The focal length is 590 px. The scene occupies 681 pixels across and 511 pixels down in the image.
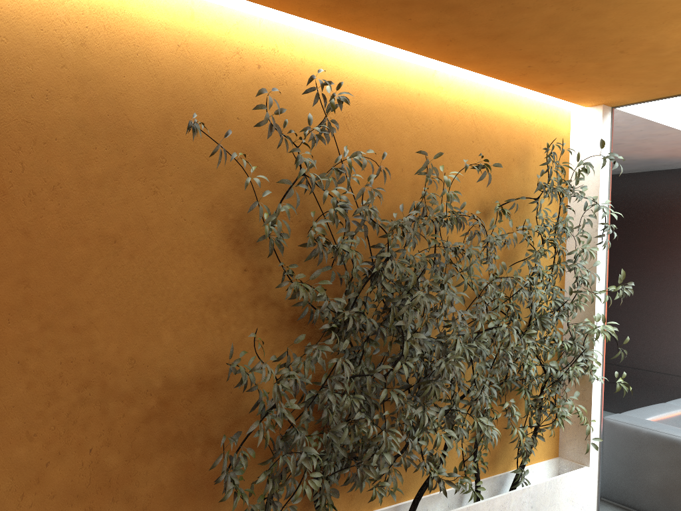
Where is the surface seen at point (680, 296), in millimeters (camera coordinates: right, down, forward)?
(3910, 470, 6779)

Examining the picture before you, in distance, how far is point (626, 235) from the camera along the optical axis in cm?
732

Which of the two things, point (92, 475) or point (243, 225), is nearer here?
point (92, 475)

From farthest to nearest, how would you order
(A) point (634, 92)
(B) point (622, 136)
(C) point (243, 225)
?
(B) point (622, 136) → (A) point (634, 92) → (C) point (243, 225)

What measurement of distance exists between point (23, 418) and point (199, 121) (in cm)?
144

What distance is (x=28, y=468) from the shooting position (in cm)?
232

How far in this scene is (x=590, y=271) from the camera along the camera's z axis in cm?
393

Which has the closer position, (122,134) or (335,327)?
(122,134)

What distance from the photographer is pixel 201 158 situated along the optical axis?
8.91 feet

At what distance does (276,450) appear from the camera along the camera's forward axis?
2592mm

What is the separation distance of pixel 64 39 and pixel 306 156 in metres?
1.21

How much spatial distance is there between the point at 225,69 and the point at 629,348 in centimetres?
639

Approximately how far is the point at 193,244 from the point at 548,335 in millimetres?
2798

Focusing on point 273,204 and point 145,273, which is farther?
point 273,204

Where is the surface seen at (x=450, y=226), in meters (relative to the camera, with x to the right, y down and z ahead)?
(0.62, -0.16, 3.34)

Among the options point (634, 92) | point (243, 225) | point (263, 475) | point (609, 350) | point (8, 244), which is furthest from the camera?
point (609, 350)

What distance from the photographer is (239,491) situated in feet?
7.87

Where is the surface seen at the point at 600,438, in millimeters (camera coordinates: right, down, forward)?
(1893, 1327, 4287)

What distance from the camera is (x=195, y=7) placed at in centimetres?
269

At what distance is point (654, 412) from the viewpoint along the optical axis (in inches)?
189

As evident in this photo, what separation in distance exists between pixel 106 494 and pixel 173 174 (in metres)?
1.40

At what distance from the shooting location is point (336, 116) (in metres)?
3.16

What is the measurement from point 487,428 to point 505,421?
0.83 metres
